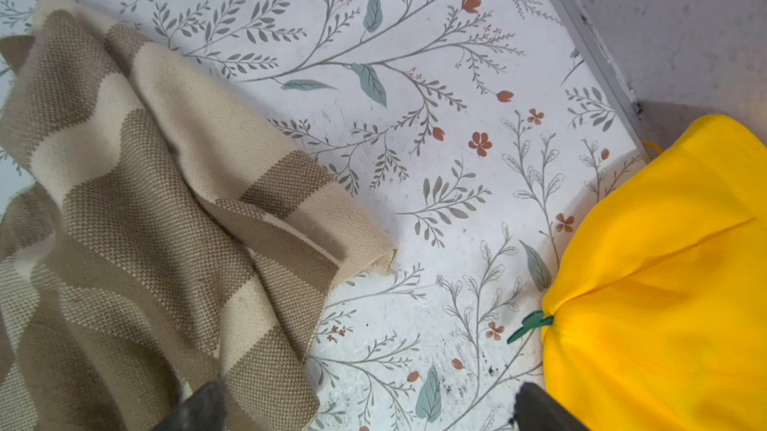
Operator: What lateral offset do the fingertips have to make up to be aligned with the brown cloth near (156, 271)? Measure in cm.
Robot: 12.7 to the left
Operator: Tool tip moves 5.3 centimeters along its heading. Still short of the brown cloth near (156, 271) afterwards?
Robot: Yes
